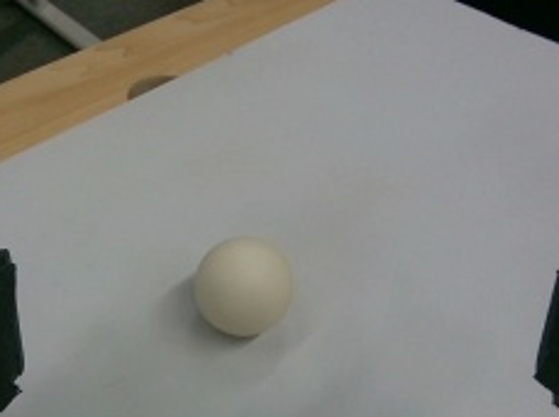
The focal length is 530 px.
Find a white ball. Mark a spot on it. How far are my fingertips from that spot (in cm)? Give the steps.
Where the fingertips would meet: at (274, 289), depth: about 11.4 cm
White ball: at (242, 279), depth: about 20.1 cm
Forward = object depth - fingertip depth = 20.1 - 11.4 = 8.7 cm
Right of the fingertips: about -0.4 cm
Down from the fingertips: about 0.2 cm
Total distance = sqrt(forward^2 + right^2 + down^2) = sqrt(8.7^2 + (-0.4)^2 + 0.2^2) = 8.7 cm
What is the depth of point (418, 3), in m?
0.434
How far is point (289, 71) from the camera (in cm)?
35.8
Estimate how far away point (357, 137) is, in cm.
31.5
